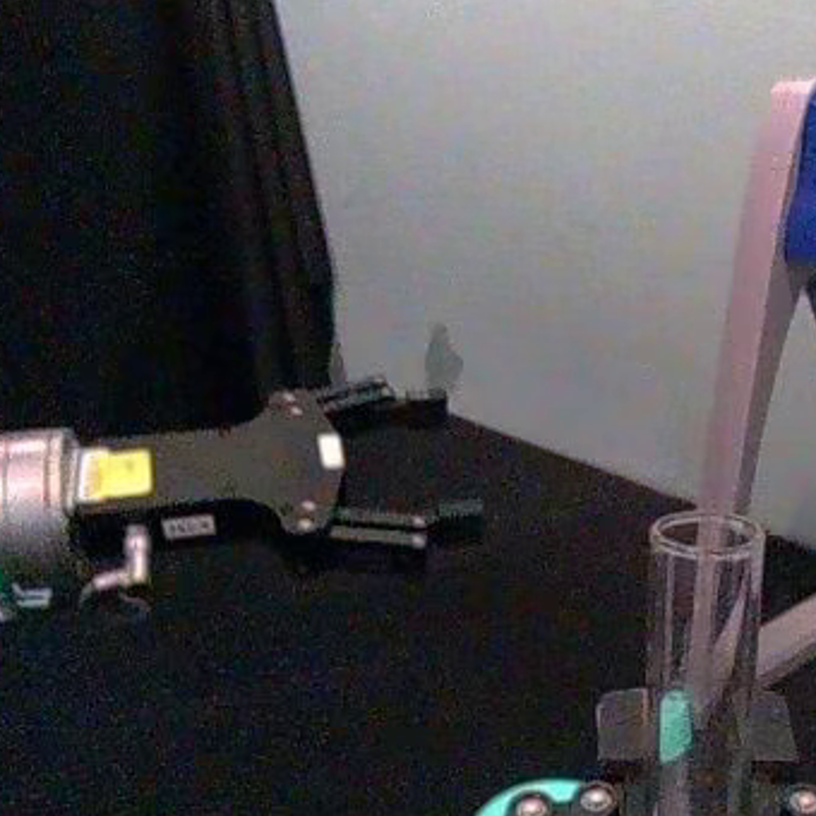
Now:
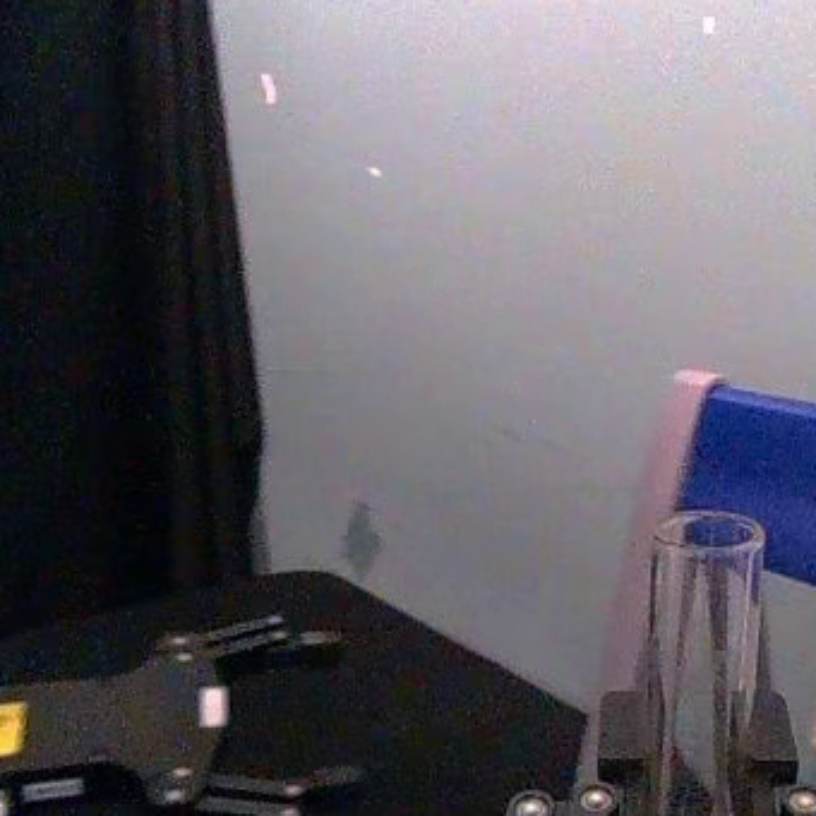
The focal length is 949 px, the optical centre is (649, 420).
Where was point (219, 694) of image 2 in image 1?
[335, 441]
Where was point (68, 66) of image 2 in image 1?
out of view
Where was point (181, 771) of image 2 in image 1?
[309, 505]
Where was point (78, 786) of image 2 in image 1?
[210, 523]
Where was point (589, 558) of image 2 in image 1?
[677, 341]
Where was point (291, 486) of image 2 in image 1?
[366, 318]
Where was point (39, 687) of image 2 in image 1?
[161, 438]
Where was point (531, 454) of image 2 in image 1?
[610, 243]
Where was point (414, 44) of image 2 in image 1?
out of view
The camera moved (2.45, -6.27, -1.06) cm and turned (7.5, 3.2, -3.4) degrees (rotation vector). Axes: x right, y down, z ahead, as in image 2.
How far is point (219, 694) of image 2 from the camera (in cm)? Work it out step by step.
Same point in image 1: (335, 441)
Lens distortion: small
Without the rotation = (335, 441) rotated by (-7.5, -3.2, 3.4) degrees = (267, 547)
Disparity in y = 547 - 694 = -147 px
Pixels from centre = 547 - 420 = 127 px
Depth = (focal length * move down - pixels from centre * move ahead) / disparity = (949 * (-6.27) - 127 * (-1.06)) / (-147) = (-5950.23 - (-134.62)) / (-147) = -5815.61 / (-147) = 39.6 cm
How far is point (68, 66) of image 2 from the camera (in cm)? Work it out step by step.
Same point in image 1: out of view, so can't triangulate
Depth ≈ 86.1 cm
